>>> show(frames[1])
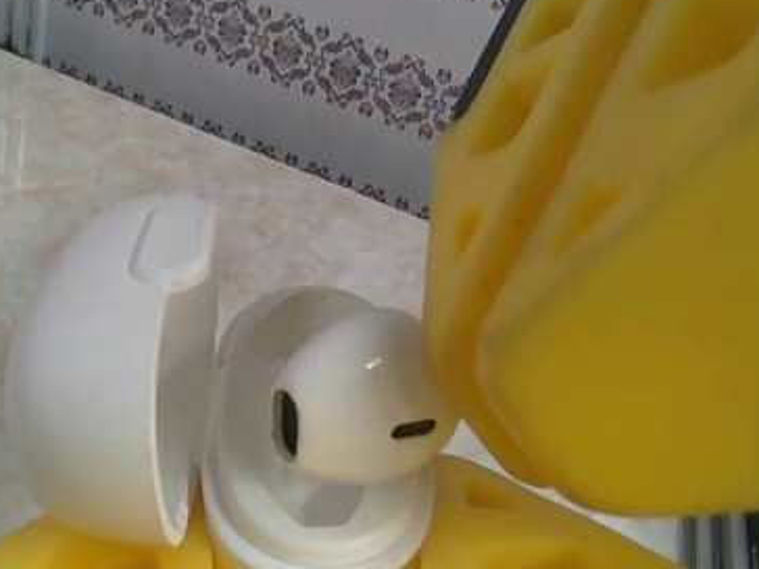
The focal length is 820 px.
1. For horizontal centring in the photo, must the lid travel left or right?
Right
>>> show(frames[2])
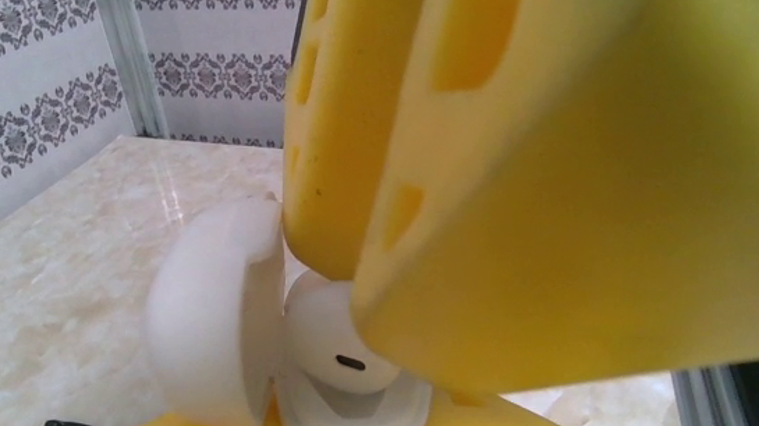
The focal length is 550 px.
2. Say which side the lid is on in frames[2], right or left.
Left
